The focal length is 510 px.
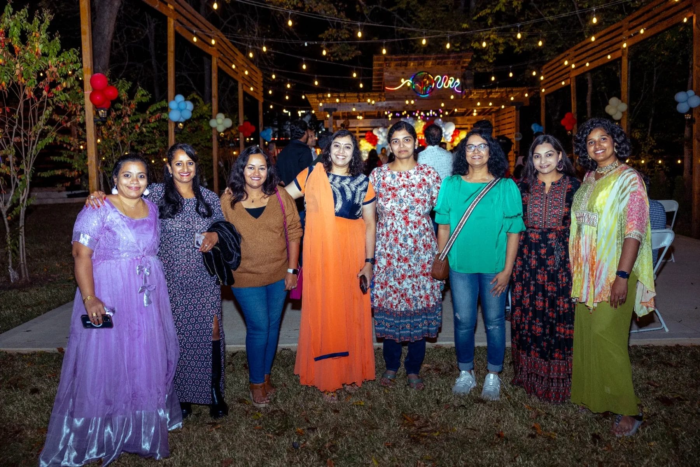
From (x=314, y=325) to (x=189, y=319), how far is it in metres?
0.87

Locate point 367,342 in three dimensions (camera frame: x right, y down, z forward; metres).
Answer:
(0.13, 0.81, 3.84)

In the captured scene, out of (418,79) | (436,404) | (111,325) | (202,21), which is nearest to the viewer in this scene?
(111,325)

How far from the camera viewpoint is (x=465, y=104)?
16734 millimetres

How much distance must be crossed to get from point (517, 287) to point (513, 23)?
747 inches

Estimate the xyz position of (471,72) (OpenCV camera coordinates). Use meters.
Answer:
(4.51, -5.97, 19.06)

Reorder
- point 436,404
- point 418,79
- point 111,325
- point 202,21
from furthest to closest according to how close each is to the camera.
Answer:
point 418,79 > point 202,21 > point 436,404 > point 111,325

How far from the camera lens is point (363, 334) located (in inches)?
150

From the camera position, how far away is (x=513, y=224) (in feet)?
11.5

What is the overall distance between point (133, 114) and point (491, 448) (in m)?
9.70

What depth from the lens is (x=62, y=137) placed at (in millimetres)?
8758

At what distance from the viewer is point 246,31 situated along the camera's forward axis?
784 inches

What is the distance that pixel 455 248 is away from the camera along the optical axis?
3.62 meters

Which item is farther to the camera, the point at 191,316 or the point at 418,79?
the point at 418,79

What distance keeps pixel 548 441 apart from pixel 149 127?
10.2m

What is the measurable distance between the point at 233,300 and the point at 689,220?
36.2ft

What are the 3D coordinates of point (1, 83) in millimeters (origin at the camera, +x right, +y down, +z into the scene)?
(-4437, -1908, 6547)

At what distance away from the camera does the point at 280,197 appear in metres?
3.63

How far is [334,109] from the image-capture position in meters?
16.7

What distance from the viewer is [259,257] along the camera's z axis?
11.4ft

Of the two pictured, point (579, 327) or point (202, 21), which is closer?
point (579, 327)

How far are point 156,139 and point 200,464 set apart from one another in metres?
9.80

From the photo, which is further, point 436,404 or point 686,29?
point 686,29
